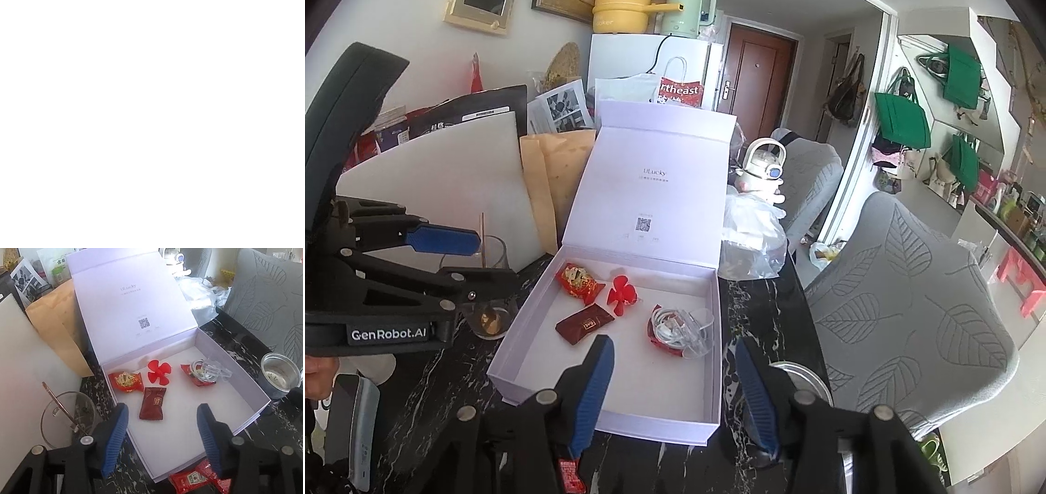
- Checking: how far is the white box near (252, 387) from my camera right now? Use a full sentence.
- The white box near (252, 387) appears at a camera distance of 27.3 cm.
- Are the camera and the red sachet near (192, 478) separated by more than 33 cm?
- No.
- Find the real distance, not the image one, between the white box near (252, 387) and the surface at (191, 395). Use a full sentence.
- Taking depth into account, the white box near (252, 387) and the surface at (191, 395) are 11.5 cm apart.
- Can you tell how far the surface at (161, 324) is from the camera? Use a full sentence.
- From the viewpoint of this photo, the surface at (161, 324) is 34.8 cm away.
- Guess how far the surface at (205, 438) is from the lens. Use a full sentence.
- The scene depth at the surface at (205, 438) is 9.3 cm.
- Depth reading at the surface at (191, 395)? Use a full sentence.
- The depth of the surface at (191, 395) is 32.5 cm.
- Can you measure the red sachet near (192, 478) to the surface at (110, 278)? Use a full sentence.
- The straight-line distance between the red sachet near (192, 478) and the surface at (110, 278) is 41.3 cm.
